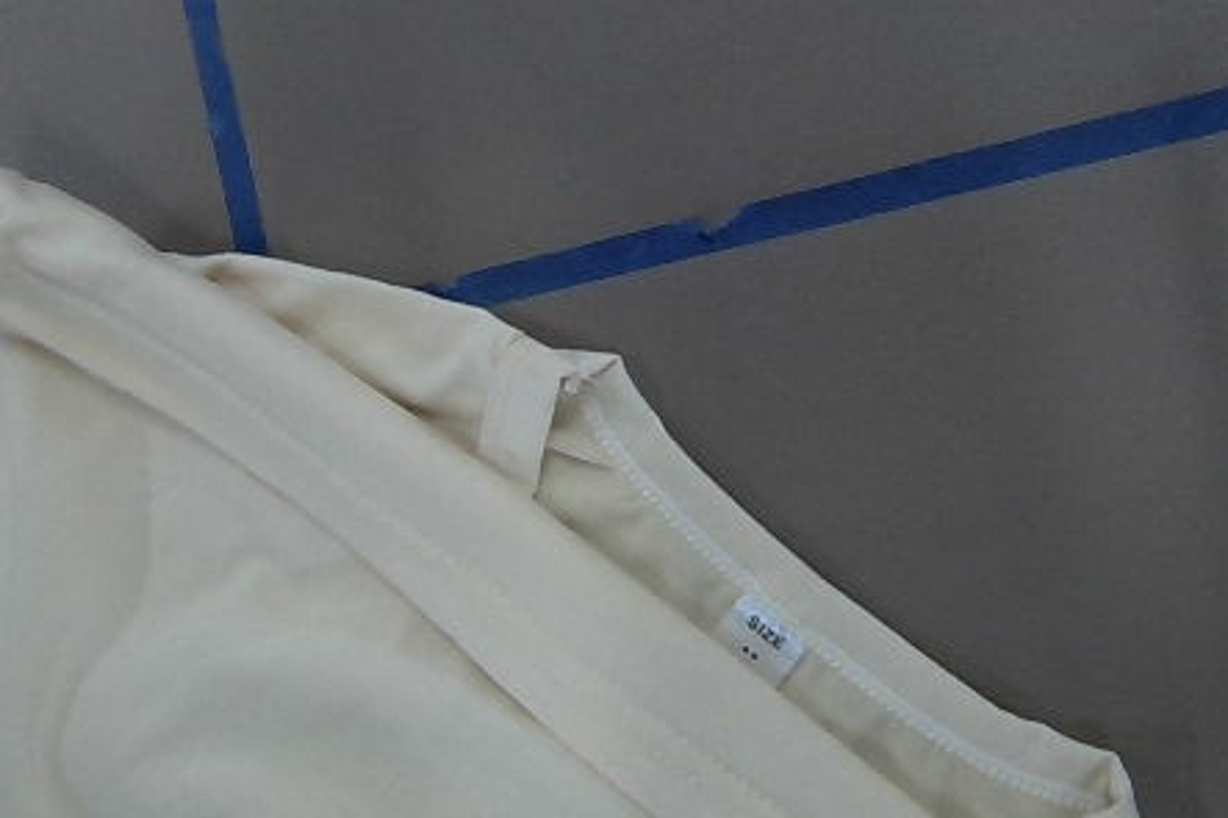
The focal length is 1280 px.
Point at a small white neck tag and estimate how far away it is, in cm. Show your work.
Position in the image: (749, 630)
Edges: (729, 613), (794, 665)
Apparent size = sqrt((794 - 729)^2 + (665 - 613)^2) = 83 px
True size ≈ 2.0 cm
Distance = focal length * true size / apparent size = 1280 * 2.0 / 83 = 30.8 cm
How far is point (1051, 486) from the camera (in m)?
0.300
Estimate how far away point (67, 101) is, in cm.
36.7
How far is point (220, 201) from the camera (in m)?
0.355
